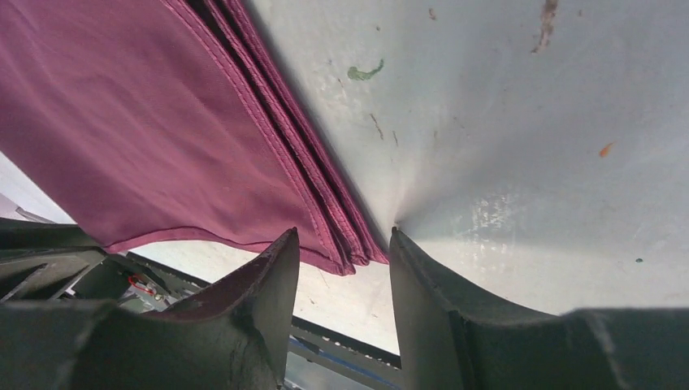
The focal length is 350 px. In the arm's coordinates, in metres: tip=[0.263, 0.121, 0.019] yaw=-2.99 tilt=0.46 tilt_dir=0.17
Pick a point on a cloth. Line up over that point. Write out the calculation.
Cloth: at (158, 133)
Going straight down, the gripper lands at: (346, 229)
Gap right in the image ≈ -0.096 m
Gap up in the image ≈ 0.019 m
Image right, in the arm's axes = (cos(yaw), sin(yaw)) = (cos(-2.99), sin(-2.99)) = (-0.989, -0.151)
Image up, in the arm's axes = (-sin(yaw), cos(yaw)) = (0.151, -0.989)
Move = gap right × image right + gap up × image up = -0.096 × (-0.989, -0.151) + 0.019 × (0.151, -0.989) = (0.098, -0.004) m
Goal = tip + move = (0.263, 0.121) + (0.098, -0.004) = (0.361, 0.117) m
Length of the move = √(0.098² + (-0.004)²) = 0.098 m
Lined up to begin with (within 0.02 m)? 0.098 ≥ 0.02, so no
